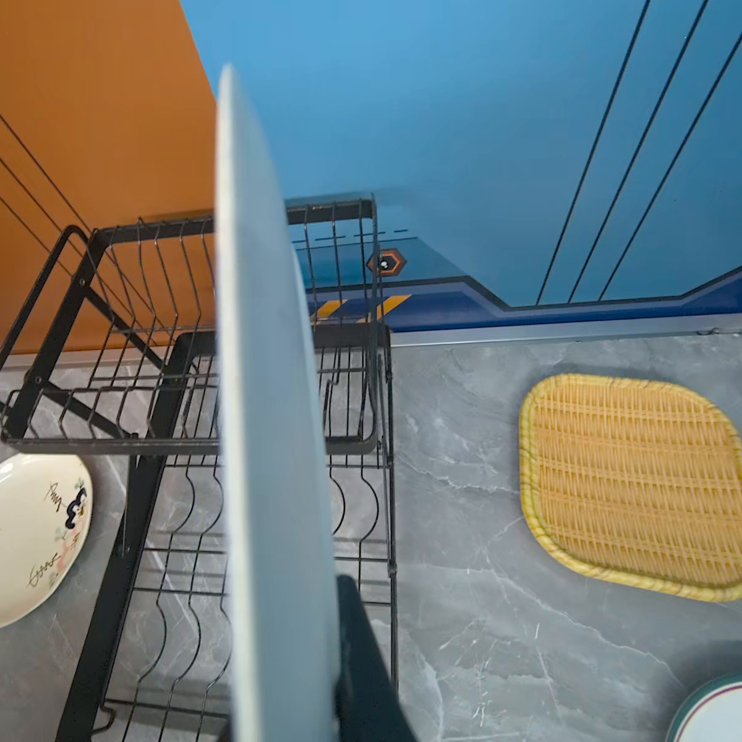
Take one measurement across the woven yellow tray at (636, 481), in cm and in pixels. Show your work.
Actual size: about 20.4 cm
Edges: (636, 586), (655, 381)
Apparent size = sqrt((655 - 636)^2 + (586 - 381)^2) = 206 px
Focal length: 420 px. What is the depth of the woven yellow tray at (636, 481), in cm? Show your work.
Distance = focal length * actual size / apparent size = 420 * 20.4 / 206 = 41.6 cm
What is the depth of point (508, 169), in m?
0.392
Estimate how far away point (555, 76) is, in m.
0.326
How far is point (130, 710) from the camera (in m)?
0.414
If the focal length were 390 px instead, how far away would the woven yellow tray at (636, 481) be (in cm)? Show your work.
Distance = focal length * actual size / apparent size = 390 * 20.4 / 206 = 38.6 cm
